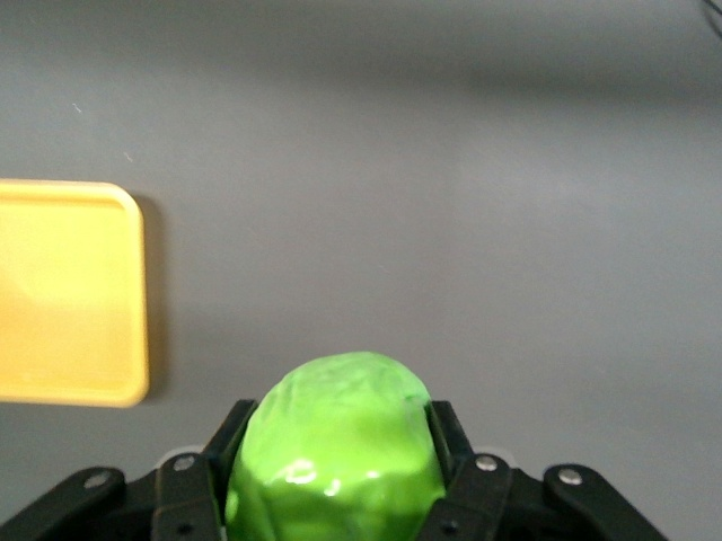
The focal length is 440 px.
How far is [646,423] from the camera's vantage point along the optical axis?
540 millimetres

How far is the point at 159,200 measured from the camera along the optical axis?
52.2 centimetres

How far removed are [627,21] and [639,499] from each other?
0.58 metres

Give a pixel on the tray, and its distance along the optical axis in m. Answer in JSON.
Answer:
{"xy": [68, 293], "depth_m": 0.539}

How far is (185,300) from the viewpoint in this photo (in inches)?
21.18

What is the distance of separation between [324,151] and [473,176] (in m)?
0.18

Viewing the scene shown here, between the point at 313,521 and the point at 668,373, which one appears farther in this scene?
the point at 668,373

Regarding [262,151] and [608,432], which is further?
[608,432]

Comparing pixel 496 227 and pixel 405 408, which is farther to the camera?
pixel 496 227

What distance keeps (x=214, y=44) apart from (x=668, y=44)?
0.51m

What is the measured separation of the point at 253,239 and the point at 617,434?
20.21 inches

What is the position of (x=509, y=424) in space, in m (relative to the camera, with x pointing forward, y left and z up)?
(0.546, -0.183, -0.191)

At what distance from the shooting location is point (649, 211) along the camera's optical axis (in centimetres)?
50.5

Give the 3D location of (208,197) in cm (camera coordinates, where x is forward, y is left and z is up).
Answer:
(52.0, 18.6, 8.9)

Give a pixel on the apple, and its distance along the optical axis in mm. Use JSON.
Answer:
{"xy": [336, 451], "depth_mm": 116}

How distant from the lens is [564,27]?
1.584ft

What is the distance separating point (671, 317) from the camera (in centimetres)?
52.1

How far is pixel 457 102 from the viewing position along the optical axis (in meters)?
0.50

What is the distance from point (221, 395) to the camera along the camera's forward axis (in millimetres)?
553
